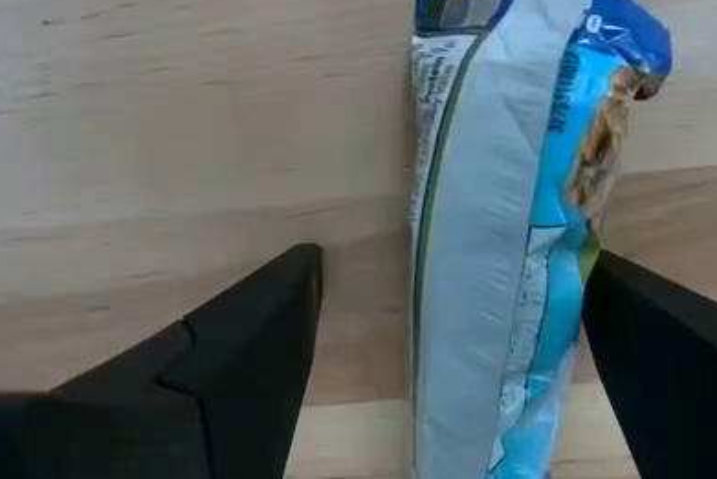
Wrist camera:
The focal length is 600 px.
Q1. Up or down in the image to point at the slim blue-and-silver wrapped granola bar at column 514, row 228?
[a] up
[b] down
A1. a

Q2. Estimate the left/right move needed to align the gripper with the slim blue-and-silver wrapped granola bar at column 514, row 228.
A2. 3 millimeters to the right.

